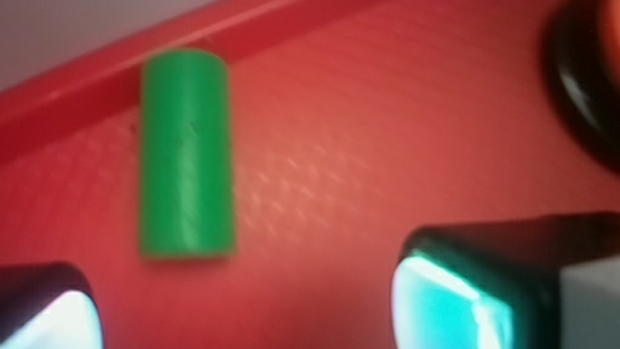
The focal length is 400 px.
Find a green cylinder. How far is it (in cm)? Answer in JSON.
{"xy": [188, 206], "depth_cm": 13.0}
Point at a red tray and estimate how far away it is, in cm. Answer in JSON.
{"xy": [391, 109], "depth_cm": 16.1}
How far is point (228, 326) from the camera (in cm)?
13.7
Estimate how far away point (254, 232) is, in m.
0.146
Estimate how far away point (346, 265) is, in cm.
14.4
